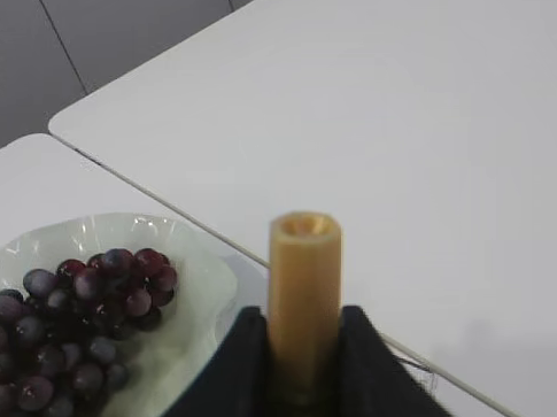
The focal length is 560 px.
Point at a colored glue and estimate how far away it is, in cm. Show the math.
Location: (304, 279)
Edges: (271, 356), (332, 356)
Size in the image = 332 - 271 = 61 px
True size ~ 1.1 cm
Depth = focal length * true size / size in the image = 560 * 1.1 / 61 = 10.1 cm
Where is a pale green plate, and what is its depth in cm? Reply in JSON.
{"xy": [191, 284], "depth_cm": 38.9}
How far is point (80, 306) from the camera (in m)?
0.36
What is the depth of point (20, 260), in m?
0.41
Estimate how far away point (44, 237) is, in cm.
42.1
